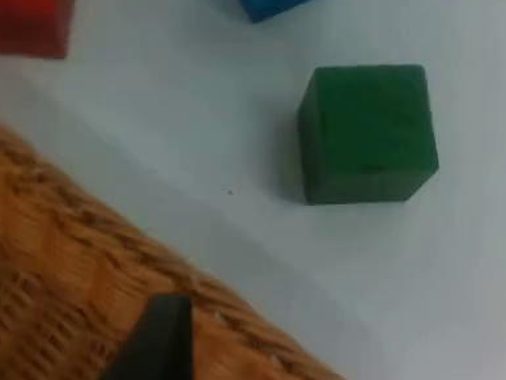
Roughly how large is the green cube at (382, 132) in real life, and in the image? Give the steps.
True span ≈ 6.2 cm
Endpoints: (300, 136), (433, 131)
Apparent span = √((433 - 300)² + (136 - 131)²) = 133 px
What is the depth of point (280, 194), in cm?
37.5
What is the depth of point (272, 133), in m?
0.386
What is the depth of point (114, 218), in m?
0.310
